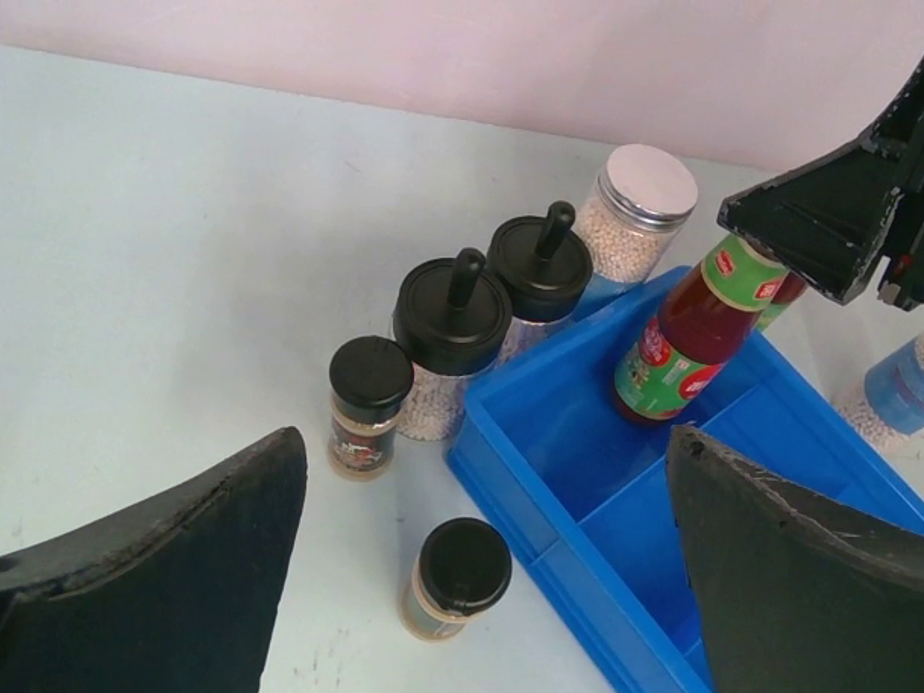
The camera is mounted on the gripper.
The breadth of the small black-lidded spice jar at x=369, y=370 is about 0.033 meters.
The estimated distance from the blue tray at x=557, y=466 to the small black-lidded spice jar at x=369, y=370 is 0.163 meters.
